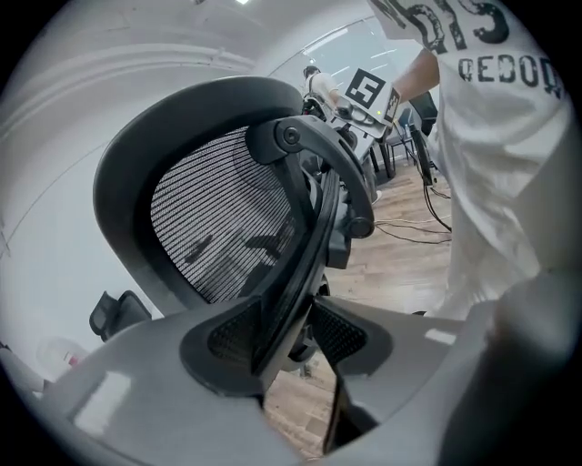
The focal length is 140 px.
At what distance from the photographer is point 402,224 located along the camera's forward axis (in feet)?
3.418

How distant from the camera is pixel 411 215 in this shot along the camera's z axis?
1.039 m

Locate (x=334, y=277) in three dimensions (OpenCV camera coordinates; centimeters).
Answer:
(37.0, 39.4, 107.1)

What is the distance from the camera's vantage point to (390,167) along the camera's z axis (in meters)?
1.562

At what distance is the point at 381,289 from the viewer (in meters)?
0.781

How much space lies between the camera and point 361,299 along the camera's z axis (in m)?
0.811

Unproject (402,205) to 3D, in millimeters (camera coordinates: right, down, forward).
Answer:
(1182, -257, 1185)

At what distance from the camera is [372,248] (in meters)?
1.068

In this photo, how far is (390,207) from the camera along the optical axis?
127.0 cm

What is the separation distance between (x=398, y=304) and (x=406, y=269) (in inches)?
10.20

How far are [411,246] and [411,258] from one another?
0.403 ft

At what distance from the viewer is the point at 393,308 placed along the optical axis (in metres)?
0.651

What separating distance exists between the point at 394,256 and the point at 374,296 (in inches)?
14.18

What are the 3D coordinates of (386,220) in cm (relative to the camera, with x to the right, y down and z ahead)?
(95.5, -8.8, 117.7)

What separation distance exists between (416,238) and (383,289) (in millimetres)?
530

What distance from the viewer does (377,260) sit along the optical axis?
95.3 cm
